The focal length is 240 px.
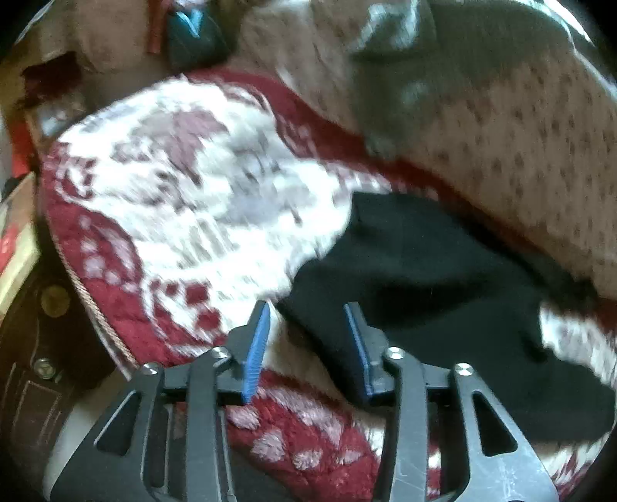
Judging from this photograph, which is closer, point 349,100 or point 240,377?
point 240,377

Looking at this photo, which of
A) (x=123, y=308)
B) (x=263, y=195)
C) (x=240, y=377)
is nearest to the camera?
(x=240, y=377)

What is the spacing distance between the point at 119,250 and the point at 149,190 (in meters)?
0.08

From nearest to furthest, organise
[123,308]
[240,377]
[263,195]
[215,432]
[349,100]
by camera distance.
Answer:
[215,432] → [240,377] → [123,308] → [263,195] → [349,100]

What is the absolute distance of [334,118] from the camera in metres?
0.43

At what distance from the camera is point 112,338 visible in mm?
175

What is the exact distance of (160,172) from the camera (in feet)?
0.81

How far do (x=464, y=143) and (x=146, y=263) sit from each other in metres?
0.53

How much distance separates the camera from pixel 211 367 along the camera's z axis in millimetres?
69

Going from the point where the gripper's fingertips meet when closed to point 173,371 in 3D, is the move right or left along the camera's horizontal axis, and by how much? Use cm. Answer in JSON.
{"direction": "left", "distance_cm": 4.8}

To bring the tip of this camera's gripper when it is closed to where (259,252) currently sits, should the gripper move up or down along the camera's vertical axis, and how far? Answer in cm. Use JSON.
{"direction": "up", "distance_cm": 3.6}

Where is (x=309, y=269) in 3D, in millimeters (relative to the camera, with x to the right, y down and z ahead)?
(4, 14, 210)

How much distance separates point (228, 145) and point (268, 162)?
72mm

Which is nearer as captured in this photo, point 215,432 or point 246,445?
point 215,432

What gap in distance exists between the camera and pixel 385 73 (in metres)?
0.34

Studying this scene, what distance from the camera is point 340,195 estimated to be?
0.31 meters

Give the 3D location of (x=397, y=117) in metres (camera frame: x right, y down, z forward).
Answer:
(0.161, -0.239, 0.346)

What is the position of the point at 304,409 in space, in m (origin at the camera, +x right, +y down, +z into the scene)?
(-0.001, 0.109, 0.139)

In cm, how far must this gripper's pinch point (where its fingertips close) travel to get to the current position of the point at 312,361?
5.6

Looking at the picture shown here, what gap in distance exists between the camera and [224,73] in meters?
0.42

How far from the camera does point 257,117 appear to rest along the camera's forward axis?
34.6 centimetres

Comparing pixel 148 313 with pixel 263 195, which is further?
pixel 263 195

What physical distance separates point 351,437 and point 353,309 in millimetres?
103

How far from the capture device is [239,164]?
1.062 feet

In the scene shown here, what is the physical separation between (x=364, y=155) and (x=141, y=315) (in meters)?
0.42

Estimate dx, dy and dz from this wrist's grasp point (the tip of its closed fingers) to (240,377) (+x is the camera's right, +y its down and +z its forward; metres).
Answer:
(-0.022, 0.007, -0.061)

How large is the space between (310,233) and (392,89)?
329 millimetres
